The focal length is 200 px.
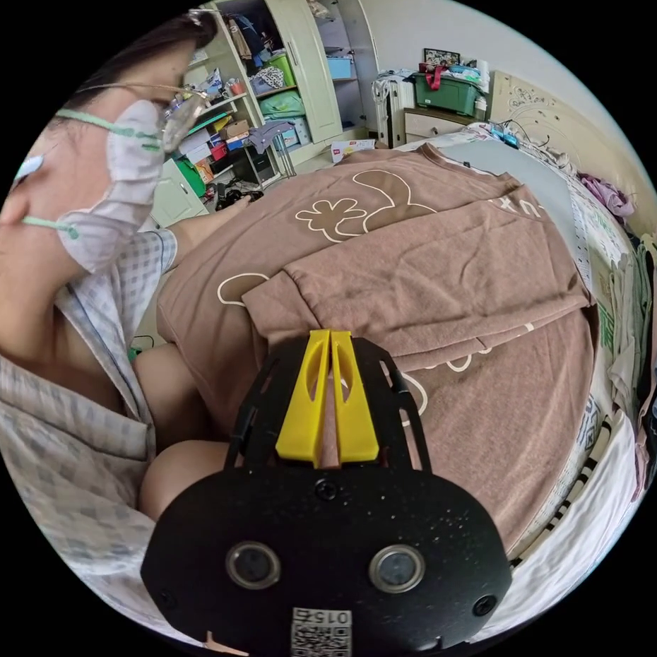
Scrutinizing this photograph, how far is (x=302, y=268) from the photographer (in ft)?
0.754

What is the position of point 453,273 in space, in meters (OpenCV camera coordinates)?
(0.151, -0.068, 0.208)

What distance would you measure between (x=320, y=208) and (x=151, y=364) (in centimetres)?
37.0

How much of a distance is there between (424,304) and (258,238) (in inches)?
10.58

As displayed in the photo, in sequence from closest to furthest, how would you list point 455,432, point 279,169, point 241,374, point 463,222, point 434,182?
point 455,432, point 241,374, point 463,222, point 434,182, point 279,169

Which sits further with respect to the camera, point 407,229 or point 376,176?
point 376,176

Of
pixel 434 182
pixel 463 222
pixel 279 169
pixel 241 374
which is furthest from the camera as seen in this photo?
pixel 279 169

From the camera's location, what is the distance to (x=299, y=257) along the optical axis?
0.259 meters

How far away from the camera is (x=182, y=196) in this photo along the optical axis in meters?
1.236

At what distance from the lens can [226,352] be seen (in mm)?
207

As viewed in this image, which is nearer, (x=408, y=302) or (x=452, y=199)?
(x=408, y=302)

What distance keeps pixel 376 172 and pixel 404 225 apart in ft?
0.748

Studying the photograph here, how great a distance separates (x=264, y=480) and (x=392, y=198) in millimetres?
395

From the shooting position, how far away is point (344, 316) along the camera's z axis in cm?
19.8

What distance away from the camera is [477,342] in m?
0.159

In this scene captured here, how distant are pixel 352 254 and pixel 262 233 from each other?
0.167 metres

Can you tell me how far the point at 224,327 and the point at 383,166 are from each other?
1.591 ft

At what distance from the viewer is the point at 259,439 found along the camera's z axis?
0.196 ft

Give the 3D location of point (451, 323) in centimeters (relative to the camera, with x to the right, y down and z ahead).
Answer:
(12.1, -0.6, 17.2)

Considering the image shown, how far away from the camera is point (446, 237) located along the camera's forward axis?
0.234m

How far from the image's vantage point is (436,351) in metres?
0.167

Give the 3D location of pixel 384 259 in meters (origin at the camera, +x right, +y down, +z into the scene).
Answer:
(0.070, -0.086, 0.234)

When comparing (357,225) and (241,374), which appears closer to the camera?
(241,374)
